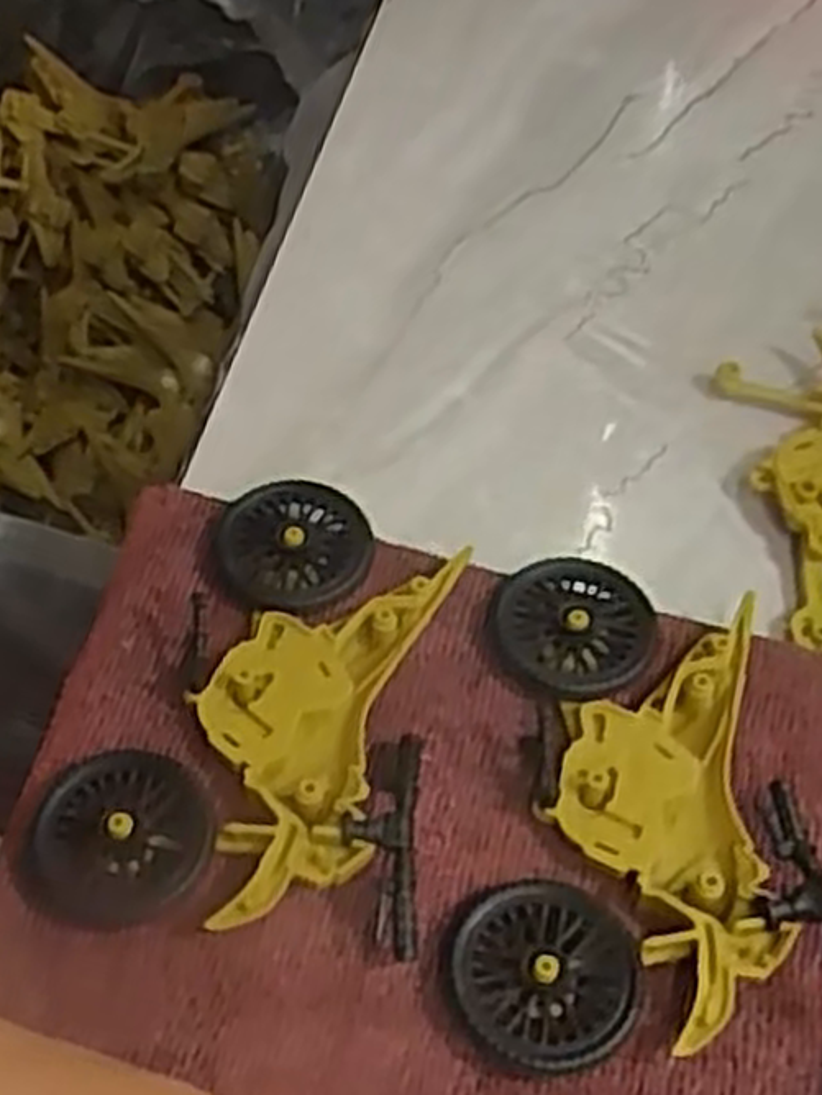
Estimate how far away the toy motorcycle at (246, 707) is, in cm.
29.1
